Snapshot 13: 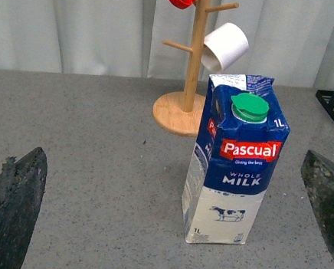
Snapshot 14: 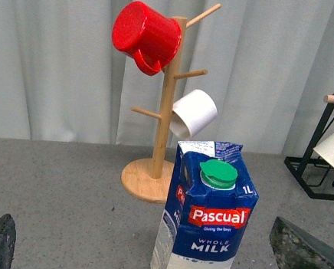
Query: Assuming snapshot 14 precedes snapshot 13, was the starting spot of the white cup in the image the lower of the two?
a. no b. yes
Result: b
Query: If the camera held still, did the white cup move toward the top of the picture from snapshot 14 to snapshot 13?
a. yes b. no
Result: a
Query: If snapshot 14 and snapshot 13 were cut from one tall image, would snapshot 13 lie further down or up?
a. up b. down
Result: b
